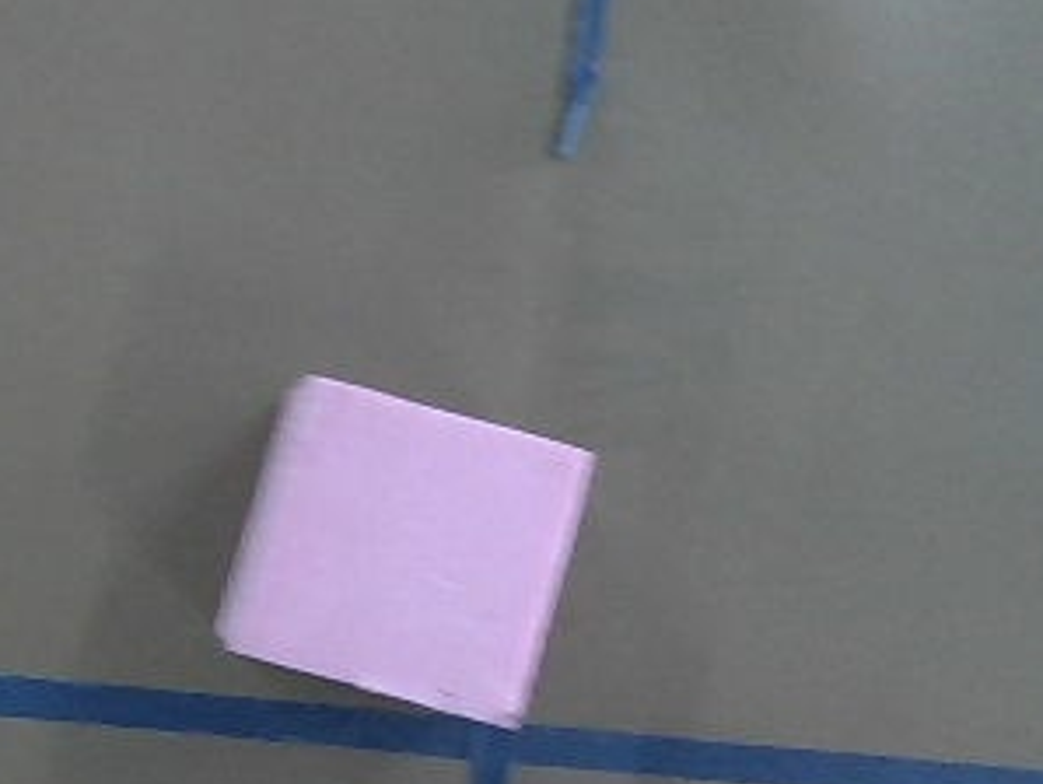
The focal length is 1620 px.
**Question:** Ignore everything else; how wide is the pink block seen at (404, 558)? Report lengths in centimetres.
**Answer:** 6.5 cm

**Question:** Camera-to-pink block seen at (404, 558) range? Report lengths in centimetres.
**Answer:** Roughly 33.4 cm.

